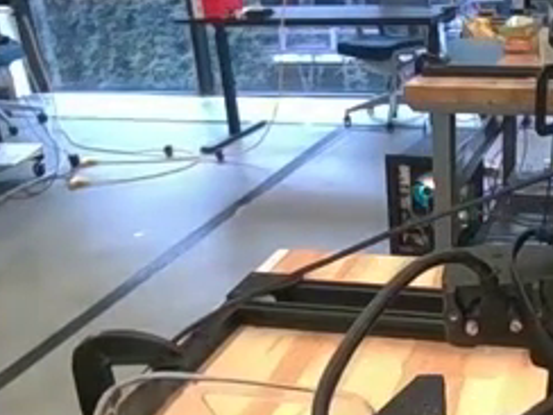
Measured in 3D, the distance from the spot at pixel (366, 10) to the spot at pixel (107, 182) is 6.0 ft.
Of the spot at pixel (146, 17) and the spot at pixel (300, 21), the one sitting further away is the spot at pixel (146, 17).
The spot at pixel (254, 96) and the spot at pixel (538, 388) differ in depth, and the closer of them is the spot at pixel (538, 388).
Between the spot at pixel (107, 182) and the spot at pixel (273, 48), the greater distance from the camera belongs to the spot at pixel (273, 48).
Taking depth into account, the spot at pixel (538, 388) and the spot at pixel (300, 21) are 13.9 ft apart.
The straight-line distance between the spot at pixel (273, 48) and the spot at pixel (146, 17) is 2.8 ft.
